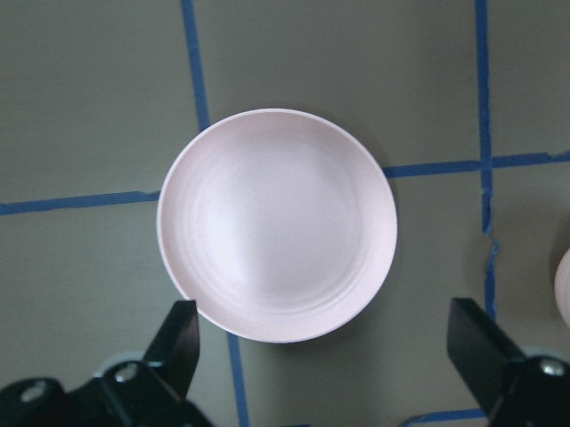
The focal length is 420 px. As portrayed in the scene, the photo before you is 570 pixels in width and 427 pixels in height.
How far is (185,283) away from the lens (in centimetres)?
35.4

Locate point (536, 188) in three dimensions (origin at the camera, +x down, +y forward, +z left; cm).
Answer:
(-2.1, 36.6, -21.5)

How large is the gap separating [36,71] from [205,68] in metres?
0.14

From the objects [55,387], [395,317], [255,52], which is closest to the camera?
[55,387]

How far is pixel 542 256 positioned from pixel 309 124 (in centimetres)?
24.3

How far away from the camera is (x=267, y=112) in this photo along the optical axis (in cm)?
32.6

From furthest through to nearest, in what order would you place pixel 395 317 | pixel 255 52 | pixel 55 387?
pixel 395 317
pixel 255 52
pixel 55 387

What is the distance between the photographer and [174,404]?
0.271 ft

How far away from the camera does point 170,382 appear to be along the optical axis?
0.11m

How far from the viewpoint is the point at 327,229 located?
14.43 inches

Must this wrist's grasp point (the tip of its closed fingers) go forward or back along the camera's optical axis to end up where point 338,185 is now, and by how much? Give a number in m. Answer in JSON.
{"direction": "forward", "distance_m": 0.199}

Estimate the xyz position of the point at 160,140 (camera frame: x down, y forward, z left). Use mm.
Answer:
(-61, 359, 113)

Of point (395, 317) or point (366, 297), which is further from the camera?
point (395, 317)

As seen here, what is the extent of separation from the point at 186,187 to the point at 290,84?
0.12 m

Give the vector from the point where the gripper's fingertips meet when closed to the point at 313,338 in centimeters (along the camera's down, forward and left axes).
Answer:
(7.1, 20.0, -0.6)

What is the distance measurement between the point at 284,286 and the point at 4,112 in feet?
0.93

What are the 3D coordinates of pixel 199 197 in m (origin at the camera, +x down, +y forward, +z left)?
(-0.013, 0.356, 0.080)

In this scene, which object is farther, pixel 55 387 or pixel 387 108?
pixel 387 108

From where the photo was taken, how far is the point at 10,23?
0.34 metres

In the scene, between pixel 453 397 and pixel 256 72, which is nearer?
pixel 256 72

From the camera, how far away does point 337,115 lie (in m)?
0.36

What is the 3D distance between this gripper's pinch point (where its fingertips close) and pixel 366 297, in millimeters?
206

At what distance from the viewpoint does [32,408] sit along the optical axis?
0.290 feet

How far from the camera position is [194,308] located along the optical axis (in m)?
0.14

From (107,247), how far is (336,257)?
20.4 centimetres

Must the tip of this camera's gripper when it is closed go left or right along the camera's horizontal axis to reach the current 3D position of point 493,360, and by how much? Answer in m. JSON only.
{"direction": "right", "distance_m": 0.043}

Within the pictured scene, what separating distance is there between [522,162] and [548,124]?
38mm
